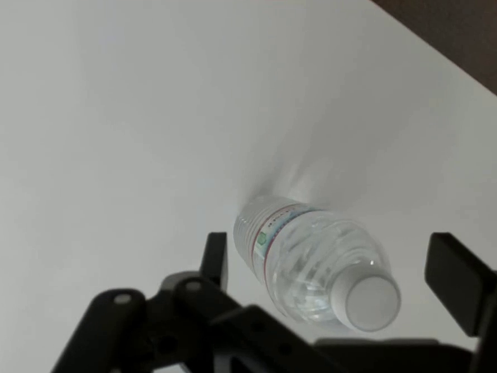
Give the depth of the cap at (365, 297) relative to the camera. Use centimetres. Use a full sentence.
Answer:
Seen from the camera, the cap at (365, 297) lies at a depth of 15.8 cm.
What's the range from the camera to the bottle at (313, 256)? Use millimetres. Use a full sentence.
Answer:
Measured from the camera, the bottle at (313, 256) is 190 mm away.
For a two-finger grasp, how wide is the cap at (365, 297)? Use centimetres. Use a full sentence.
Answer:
The cap at (365, 297) is approximately 2.7 cm in width.
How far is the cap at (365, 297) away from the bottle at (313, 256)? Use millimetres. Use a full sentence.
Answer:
Taking depth into account, the cap at (365, 297) and the bottle at (313, 256) are 37 mm apart.
